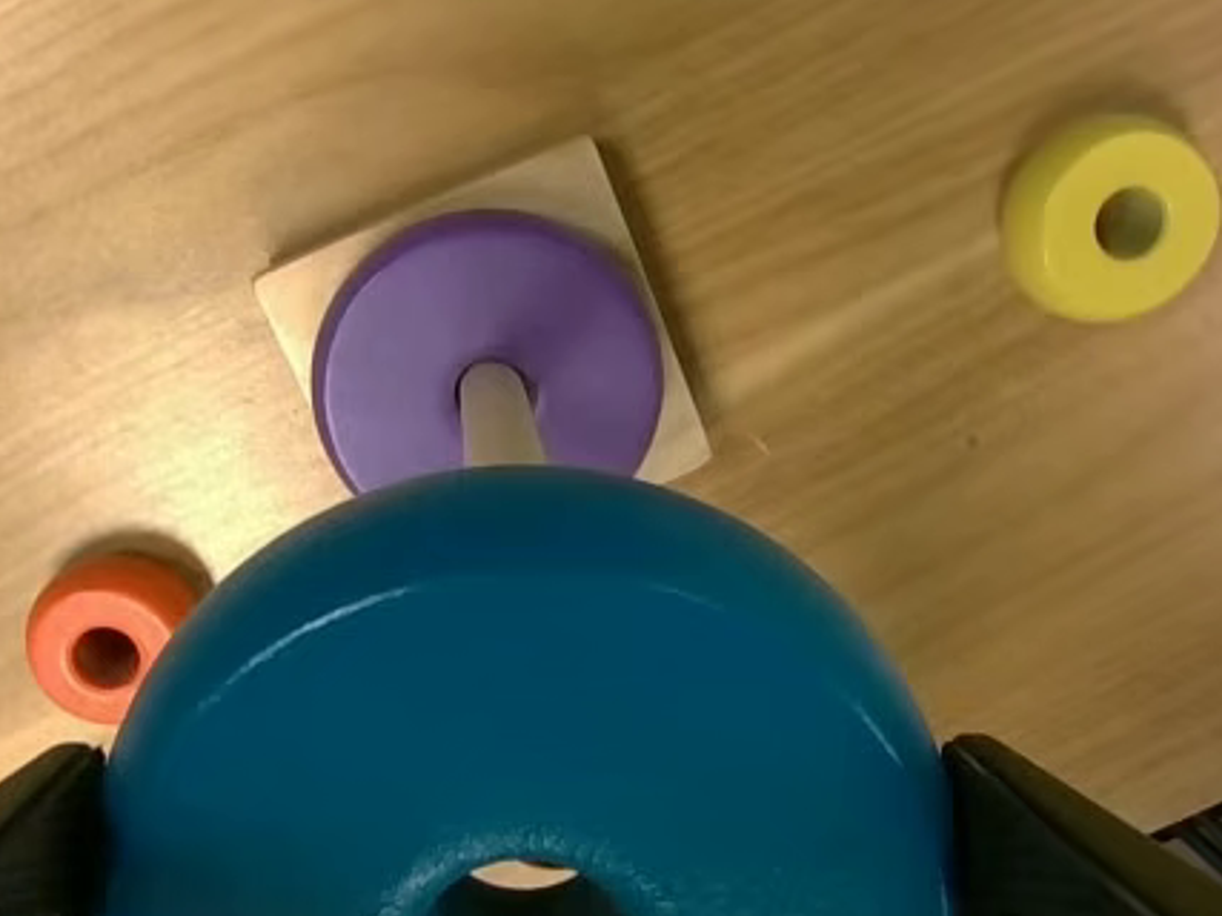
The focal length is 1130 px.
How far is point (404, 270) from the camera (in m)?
0.236
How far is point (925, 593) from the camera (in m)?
0.305
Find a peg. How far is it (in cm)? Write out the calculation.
Pixel: (496, 419)
Edges: (463, 419), (531, 411)
Size in pixels = sqrt((531 - 463)^2 + (419 - 411)^2) = 68 px
Physical size ≈ 1.3 cm
Distance = focal length * physical size / size in pixels = 1130 * 1.3 / 68 = 21.6 cm
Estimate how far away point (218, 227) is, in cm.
26.9
